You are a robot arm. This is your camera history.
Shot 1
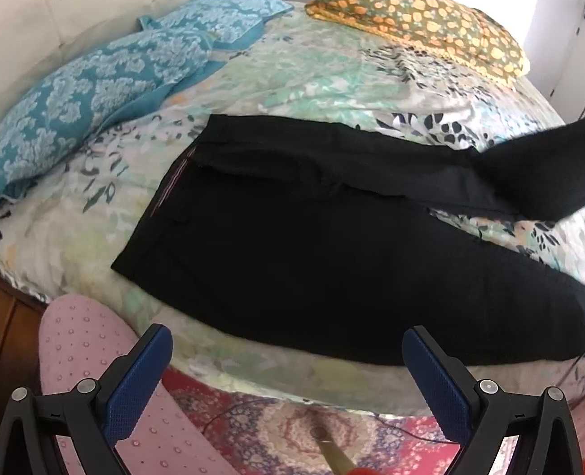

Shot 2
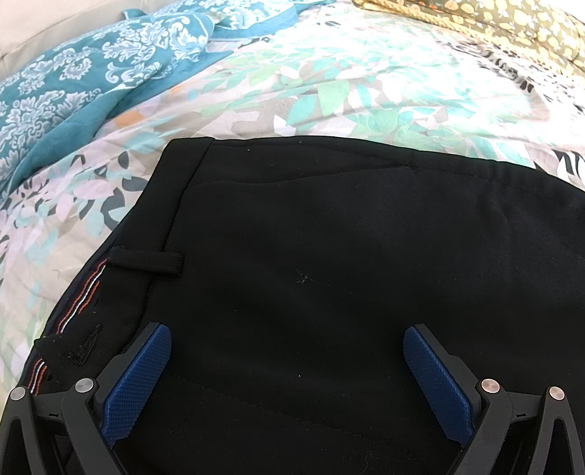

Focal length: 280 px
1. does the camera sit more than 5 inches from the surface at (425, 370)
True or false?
False
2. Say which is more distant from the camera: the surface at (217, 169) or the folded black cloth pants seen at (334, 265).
surface at (217, 169)
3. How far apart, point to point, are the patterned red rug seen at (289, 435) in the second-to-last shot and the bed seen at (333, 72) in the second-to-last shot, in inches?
35.8
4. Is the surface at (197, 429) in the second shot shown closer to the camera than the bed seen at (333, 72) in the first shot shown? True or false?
True
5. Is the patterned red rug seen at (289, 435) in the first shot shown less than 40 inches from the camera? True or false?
True
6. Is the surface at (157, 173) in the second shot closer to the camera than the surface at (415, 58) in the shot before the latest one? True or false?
True
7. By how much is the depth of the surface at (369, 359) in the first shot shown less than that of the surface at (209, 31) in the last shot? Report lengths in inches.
5.0
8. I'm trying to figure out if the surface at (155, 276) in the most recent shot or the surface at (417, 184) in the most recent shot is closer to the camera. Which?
surface at (155, 276) in the most recent shot
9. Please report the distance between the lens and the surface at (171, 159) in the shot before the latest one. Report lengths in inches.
16.4
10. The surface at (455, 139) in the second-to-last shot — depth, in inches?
19.5
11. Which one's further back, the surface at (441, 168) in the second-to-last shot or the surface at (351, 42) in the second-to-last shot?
surface at (351, 42) in the second-to-last shot
